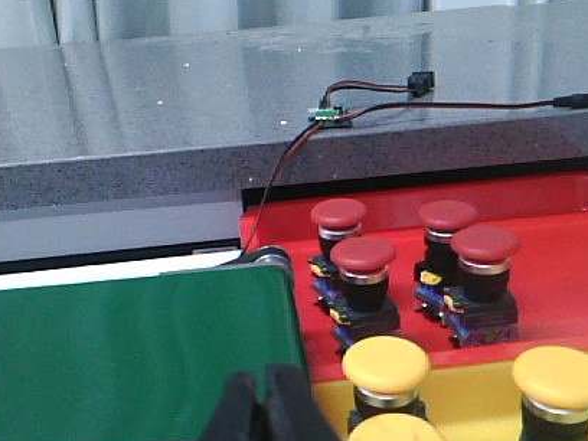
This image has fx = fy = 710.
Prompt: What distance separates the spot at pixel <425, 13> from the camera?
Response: 116.4 centimetres

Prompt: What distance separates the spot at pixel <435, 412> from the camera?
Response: 38.7 centimetres

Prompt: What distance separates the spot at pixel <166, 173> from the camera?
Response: 56.1 centimetres

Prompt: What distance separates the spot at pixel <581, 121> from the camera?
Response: 58.4 centimetres

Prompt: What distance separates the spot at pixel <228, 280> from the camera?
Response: 40.7 centimetres

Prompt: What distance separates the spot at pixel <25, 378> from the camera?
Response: 33.0 centimetres

